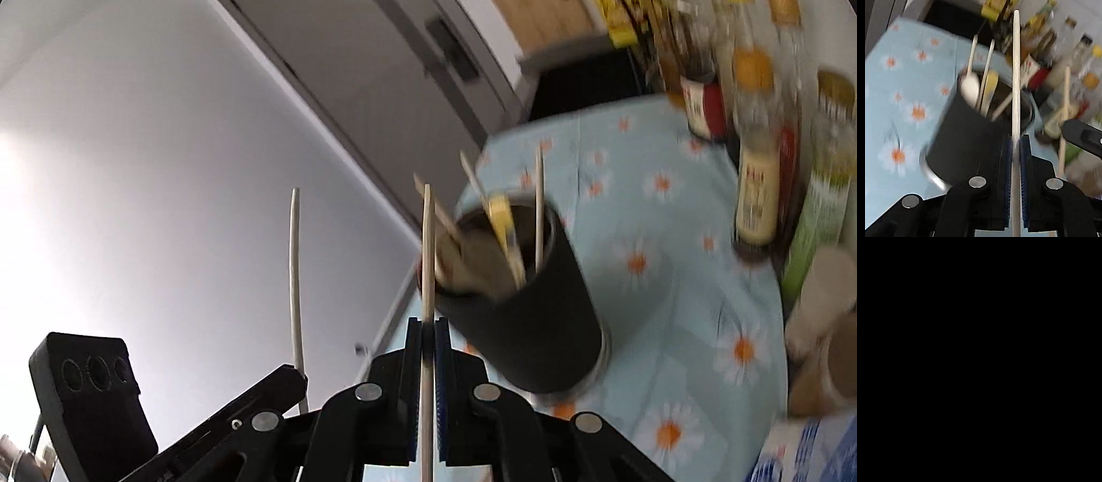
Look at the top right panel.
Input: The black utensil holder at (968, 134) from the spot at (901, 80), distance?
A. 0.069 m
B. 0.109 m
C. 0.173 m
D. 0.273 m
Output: D
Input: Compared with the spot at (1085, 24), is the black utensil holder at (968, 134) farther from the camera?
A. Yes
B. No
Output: B
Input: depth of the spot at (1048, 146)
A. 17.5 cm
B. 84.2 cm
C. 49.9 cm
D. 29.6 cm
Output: C
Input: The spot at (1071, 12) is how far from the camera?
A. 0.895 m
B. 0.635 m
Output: B
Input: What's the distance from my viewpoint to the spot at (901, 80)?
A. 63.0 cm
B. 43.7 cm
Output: B
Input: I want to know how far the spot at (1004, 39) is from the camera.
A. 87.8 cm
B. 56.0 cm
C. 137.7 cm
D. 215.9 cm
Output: A
